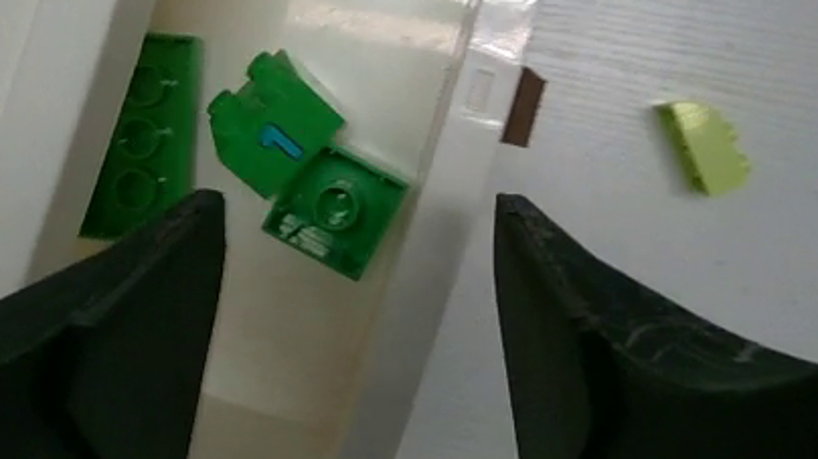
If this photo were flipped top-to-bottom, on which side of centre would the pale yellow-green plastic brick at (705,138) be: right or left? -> right
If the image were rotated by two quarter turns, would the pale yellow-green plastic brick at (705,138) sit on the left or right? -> left
